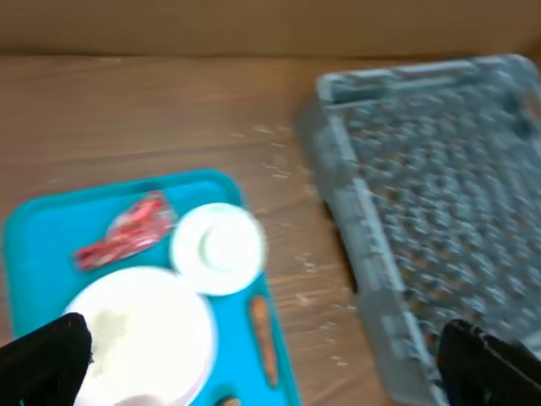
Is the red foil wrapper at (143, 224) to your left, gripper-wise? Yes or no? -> Yes
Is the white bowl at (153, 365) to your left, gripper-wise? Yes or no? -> Yes
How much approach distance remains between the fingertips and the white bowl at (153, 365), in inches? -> Approximately 9.7 in
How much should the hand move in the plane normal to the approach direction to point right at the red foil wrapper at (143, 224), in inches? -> Left by 6.2 in, down by 6.3 in
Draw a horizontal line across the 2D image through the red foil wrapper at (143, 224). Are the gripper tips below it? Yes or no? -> Yes
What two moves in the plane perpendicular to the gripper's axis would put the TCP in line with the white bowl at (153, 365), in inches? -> Left by 5.5 in, down by 12.1 in
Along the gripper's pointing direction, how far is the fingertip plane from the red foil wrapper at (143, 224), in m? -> Approximately 0.339 m
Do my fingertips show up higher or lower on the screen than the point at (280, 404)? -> Higher
